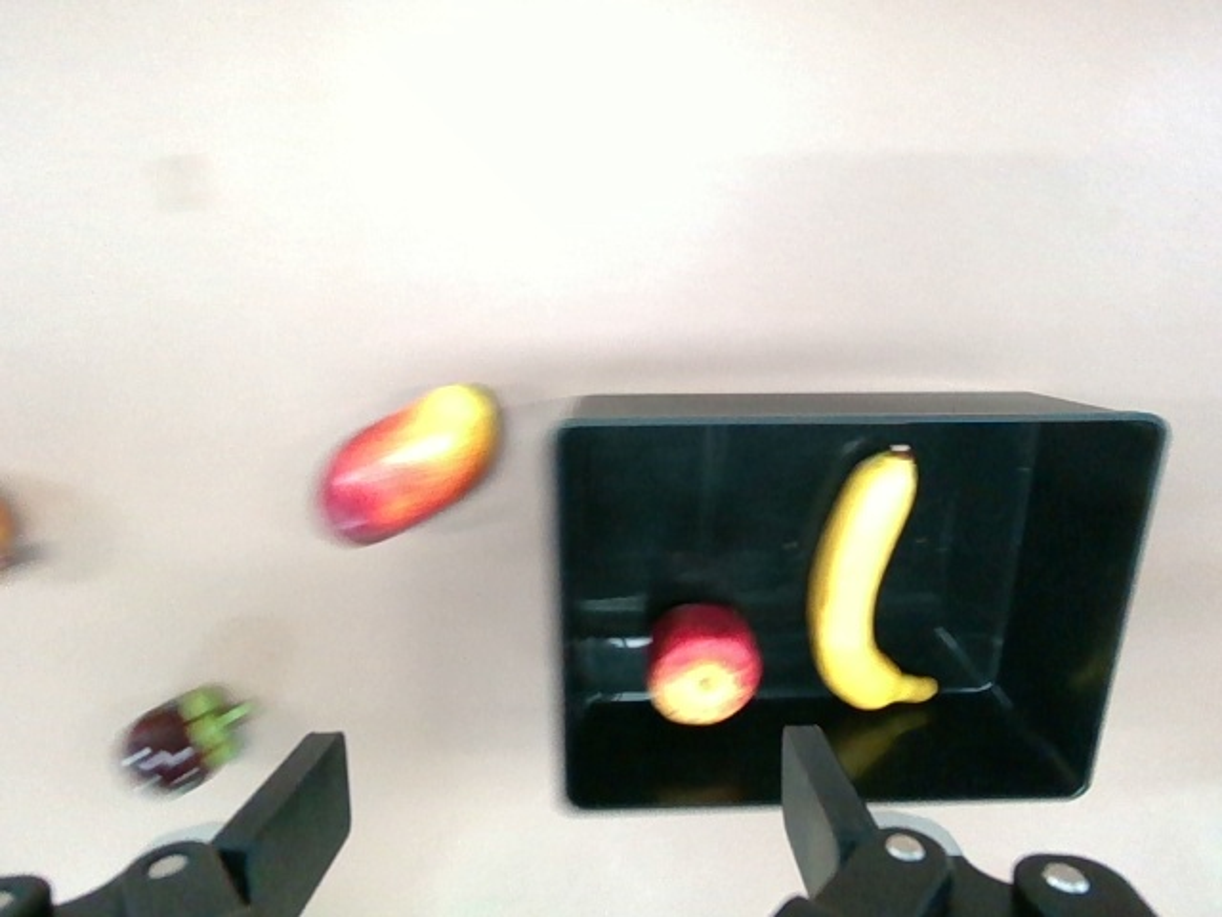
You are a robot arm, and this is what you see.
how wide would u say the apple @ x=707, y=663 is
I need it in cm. Around 7.1 cm.
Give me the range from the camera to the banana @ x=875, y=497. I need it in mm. Around 456 mm.
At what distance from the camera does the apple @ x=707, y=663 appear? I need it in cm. Around 45.6 cm.
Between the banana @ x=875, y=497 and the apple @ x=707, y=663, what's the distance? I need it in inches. Around 5.7 in.
